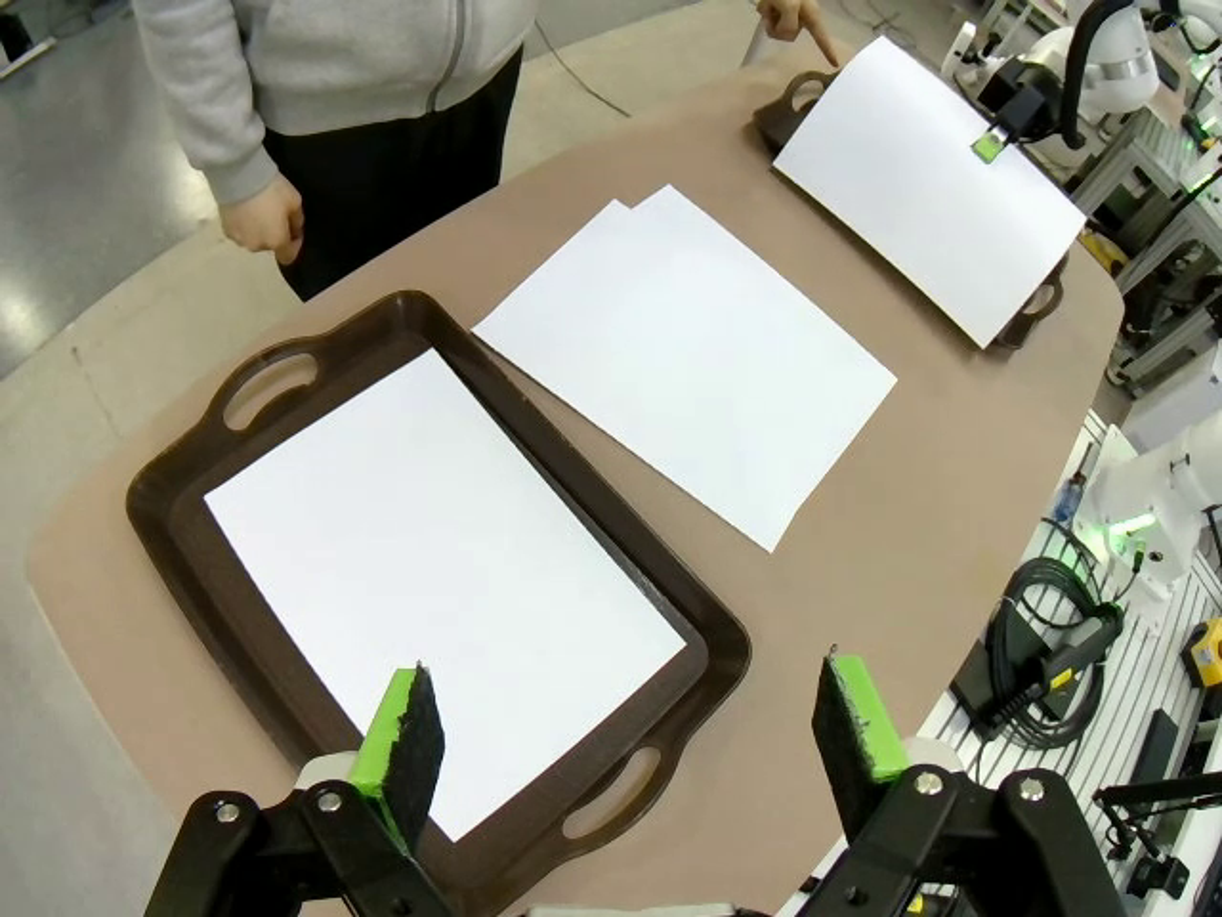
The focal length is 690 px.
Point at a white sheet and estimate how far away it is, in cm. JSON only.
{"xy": [655, 323], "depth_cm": 58.1}
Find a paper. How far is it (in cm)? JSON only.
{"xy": [396, 533], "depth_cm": 46.4}
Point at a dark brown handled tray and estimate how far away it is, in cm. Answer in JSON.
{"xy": [482, 870], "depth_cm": 39.1}
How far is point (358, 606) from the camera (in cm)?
43.9
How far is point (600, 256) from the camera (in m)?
0.598
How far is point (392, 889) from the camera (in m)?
0.072
